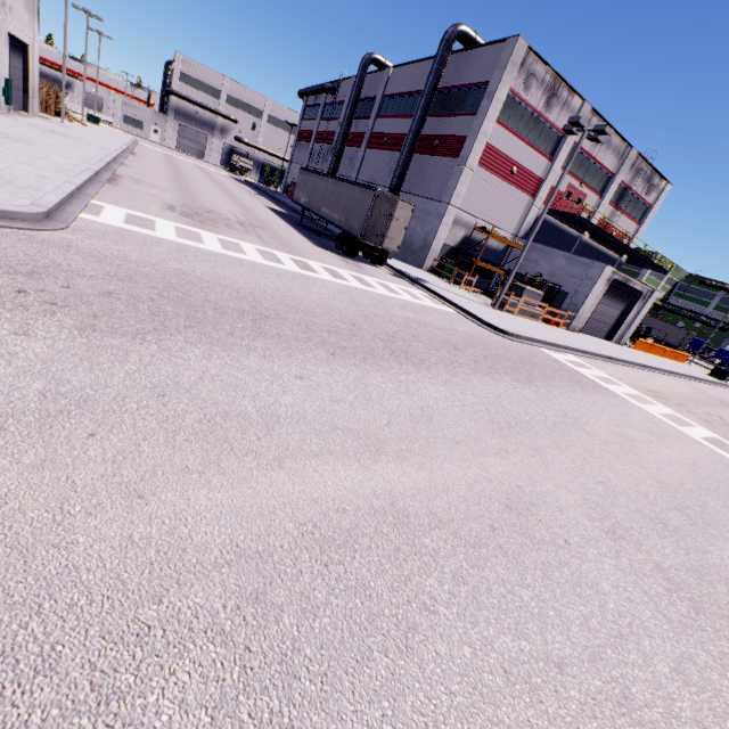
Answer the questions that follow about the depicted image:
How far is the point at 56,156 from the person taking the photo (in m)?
15.2

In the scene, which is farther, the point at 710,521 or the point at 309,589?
the point at 710,521

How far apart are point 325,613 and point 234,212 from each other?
2261 cm

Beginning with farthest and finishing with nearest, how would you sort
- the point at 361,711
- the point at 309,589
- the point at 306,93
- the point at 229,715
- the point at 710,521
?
1. the point at 306,93
2. the point at 710,521
3. the point at 309,589
4. the point at 361,711
5. the point at 229,715

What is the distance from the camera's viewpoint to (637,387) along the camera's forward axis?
1677 centimetres

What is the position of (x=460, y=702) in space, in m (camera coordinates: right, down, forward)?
(0.68, 2.40, 2.59)

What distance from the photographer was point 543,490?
5.61 m

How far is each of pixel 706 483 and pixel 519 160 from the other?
25894 millimetres

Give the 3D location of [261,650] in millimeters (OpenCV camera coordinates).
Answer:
(-690, 1917, 2439)

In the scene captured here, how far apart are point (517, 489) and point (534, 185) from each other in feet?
99.6

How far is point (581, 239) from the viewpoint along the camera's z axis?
33.9 meters

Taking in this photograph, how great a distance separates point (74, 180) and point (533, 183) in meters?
29.3

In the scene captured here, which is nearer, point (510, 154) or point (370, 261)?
point (370, 261)

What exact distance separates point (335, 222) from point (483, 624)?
23.4m

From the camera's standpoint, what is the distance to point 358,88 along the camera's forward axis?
3650cm

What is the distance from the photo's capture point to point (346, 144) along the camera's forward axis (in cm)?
4088

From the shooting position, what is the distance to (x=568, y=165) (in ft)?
61.9

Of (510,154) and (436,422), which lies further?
(510,154)

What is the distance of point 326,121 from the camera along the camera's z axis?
4641 centimetres

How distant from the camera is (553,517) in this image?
5043mm

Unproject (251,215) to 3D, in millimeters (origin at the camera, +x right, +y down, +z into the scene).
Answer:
(-7050, -9246, 22672)

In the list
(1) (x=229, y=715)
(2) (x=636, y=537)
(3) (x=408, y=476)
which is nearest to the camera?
(1) (x=229, y=715)

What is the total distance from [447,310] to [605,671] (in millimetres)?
15050
